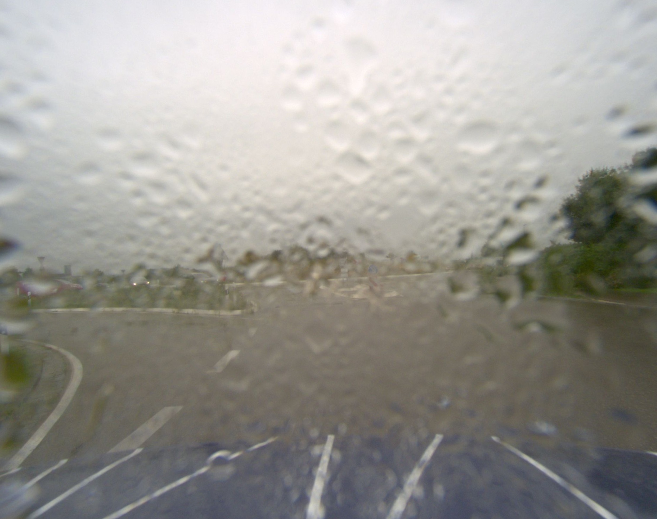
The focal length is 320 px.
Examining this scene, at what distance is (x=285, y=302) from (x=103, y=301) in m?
12.1

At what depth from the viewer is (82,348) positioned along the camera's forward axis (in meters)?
8.95

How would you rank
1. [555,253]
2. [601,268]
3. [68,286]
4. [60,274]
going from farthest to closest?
[60,274] > [68,286] > [555,253] > [601,268]

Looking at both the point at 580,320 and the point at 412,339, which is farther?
the point at 580,320

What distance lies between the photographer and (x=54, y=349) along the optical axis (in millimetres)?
9289

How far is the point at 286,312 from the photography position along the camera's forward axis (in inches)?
538

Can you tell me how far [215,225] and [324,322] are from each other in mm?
8065

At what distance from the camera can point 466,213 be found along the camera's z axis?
23221 mm

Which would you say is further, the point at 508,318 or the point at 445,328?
the point at 508,318

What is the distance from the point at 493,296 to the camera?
1692 cm

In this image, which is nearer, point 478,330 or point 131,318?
point 478,330

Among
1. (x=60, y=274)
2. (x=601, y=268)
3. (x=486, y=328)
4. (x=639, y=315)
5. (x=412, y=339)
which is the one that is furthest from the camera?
(x=60, y=274)

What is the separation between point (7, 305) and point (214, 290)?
52.2 feet

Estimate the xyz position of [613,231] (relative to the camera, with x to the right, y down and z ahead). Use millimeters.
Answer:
(12707, -1217, 14196)

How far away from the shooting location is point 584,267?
55.3 feet

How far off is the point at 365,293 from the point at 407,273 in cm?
2097

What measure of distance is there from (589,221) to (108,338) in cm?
2405

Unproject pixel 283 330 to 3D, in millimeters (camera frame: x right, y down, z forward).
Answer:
(-1352, 2166, 9563)

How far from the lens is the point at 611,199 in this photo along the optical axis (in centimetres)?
1370

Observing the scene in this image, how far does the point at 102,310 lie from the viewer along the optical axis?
1833cm

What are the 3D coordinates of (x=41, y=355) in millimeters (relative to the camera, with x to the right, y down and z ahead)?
(-7766, 2613, 8619)

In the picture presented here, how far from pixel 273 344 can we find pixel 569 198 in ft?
68.1

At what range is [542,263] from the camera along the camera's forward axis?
21.6 m
